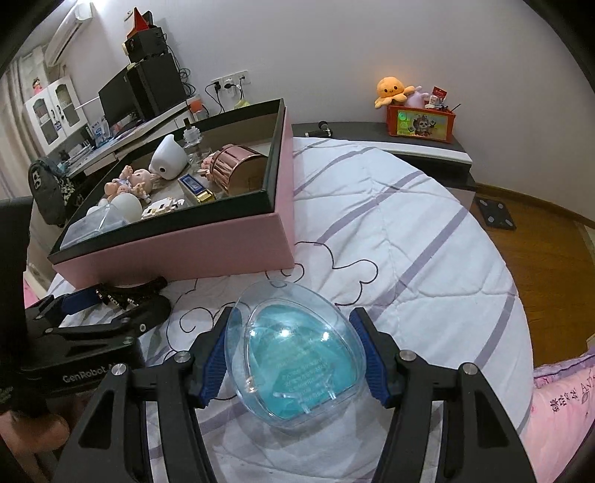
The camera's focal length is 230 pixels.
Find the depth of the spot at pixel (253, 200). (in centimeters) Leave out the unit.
11.1
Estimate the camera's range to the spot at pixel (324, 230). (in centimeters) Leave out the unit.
16.1
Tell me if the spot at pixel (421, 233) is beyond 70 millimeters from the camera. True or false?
true
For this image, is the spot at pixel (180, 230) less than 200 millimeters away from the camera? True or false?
true
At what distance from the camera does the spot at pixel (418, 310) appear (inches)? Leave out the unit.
4.3
